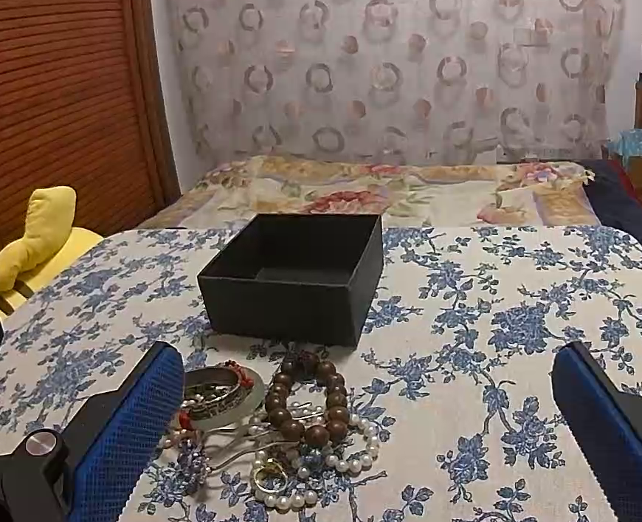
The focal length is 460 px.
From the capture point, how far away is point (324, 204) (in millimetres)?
1373

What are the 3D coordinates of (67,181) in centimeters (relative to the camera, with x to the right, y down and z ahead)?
(-68.5, -19.4, 107.2)

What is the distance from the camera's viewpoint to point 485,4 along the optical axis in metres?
1.77

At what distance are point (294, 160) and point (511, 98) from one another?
1.14 metres

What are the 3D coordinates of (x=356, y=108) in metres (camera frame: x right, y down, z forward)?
(0.166, -0.748, 2.156)

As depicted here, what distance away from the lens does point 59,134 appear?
102.2 centimetres

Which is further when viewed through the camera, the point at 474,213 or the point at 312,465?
the point at 474,213

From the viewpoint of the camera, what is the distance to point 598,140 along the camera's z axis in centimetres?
189.6

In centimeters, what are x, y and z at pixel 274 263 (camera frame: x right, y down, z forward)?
(-4.8, 0.3, 47.2)

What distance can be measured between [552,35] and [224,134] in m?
1.76

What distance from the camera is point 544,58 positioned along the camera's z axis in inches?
70.96

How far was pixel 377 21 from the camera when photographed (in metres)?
1.93

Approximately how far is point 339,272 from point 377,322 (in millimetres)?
88

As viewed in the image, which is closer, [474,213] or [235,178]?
[474,213]

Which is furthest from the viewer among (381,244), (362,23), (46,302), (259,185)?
(362,23)

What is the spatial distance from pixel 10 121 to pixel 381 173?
1148 mm

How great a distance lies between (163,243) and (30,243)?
0.32 meters

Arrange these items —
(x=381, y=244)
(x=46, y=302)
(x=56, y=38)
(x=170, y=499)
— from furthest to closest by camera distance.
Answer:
1. (x=56, y=38)
2. (x=46, y=302)
3. (x=381, y=244)
4. (x=170, y=499)

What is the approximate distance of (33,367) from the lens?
358 millimetres

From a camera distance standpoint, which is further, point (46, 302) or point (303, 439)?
point (46, 302)

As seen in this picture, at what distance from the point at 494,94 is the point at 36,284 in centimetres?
202.5

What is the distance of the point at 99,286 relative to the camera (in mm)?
485

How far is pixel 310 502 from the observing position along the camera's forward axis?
23.0cm
